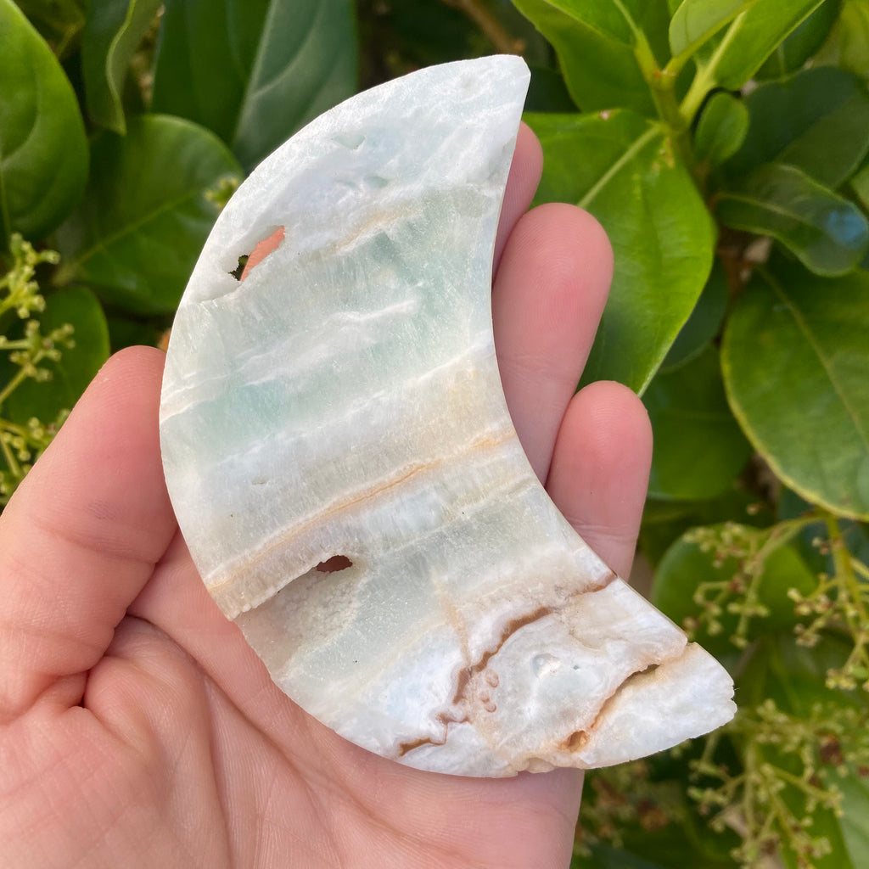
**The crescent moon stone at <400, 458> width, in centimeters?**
5.3 cm.

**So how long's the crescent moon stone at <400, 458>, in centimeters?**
10.5 cm.

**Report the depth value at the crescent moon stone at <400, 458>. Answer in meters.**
0.198 m.

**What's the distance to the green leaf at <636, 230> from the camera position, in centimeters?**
21.0 cm.

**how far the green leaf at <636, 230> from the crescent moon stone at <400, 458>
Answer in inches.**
2.2 in.

